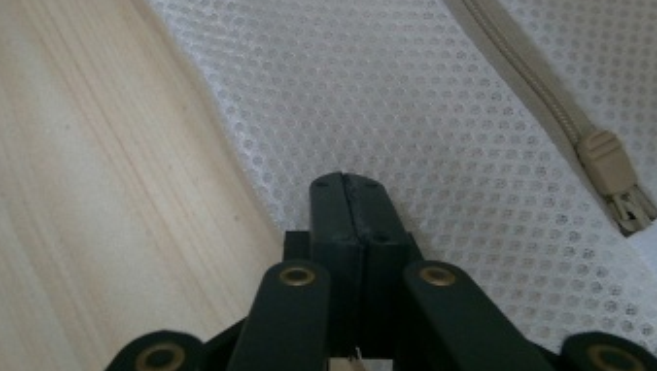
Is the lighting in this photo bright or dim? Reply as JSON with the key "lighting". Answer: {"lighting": "dim"}
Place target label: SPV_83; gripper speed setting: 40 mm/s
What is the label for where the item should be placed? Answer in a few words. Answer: SPV_83
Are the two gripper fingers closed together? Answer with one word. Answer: Yes
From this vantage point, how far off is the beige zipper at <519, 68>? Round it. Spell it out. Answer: four inches
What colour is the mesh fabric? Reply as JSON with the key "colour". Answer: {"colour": "white"}
